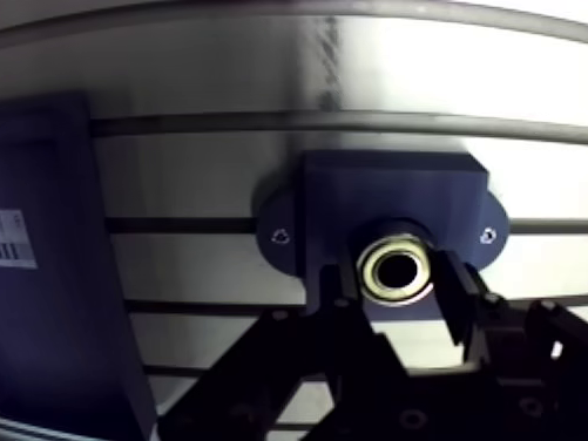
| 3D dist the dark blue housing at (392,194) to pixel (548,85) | 9.1 centimeters |
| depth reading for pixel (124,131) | 19.5 centimeters |
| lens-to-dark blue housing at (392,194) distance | 17.4 centimeters |
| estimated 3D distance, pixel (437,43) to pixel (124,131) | 14.3 centimeters |
